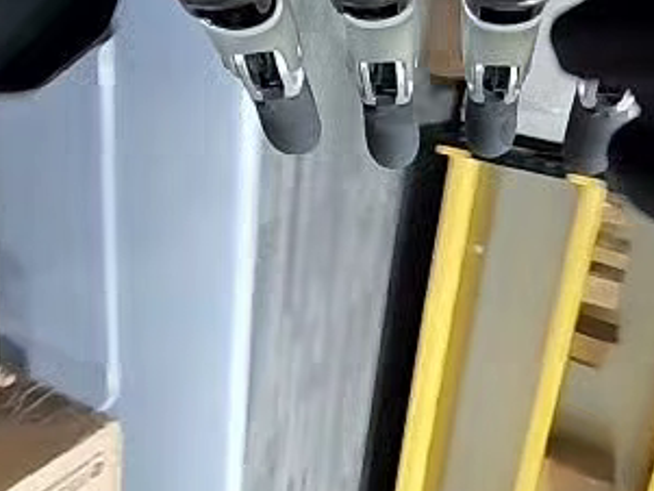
I want to know how far point <96, 387> is from point <253, 18>. Use millimetres. Roughly is fine. Digits only. 281
I want to know how far point <118, 124> is from point <509, 83>. Use millimetres. Roughly is fine. Digits only. 236
I want to know how far point <151, 329> is from point <148, 426>. Use millimetres. Roughly is fine. Digits only. 55
